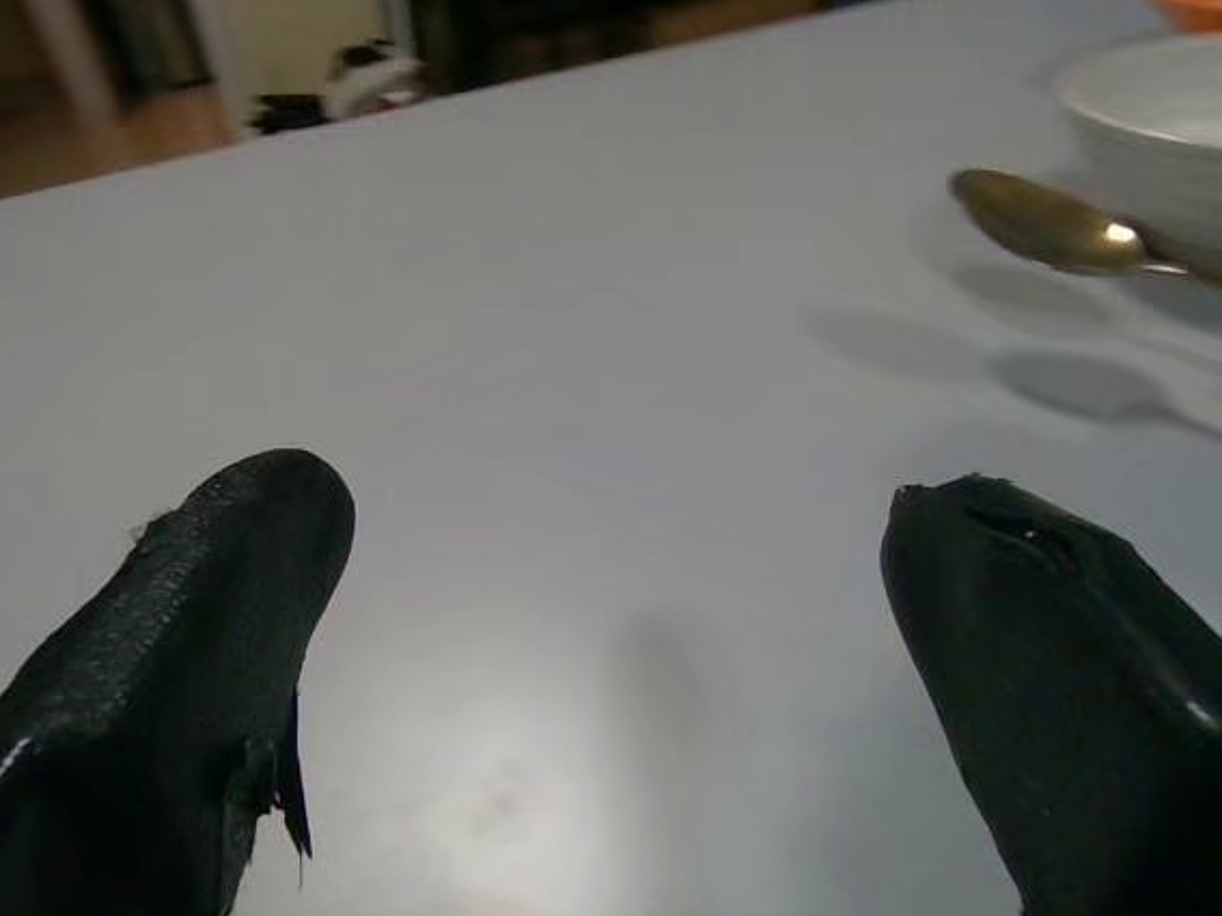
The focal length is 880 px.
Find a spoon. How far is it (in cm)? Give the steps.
Location: (1042, 223)
Opposite edges: (1067, 272), (1093, 208)
Size in pixels = √((1093 - 1067)² + (272 - 208)²) = 69 px
Actual size ≈ 2.0 cm
Depth = focal length × actual size / size in pixels = 880 × 2.0 / 69 = 25.5 cm
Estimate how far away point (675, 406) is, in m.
0.319
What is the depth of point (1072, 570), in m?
0.072
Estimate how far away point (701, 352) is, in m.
0.345
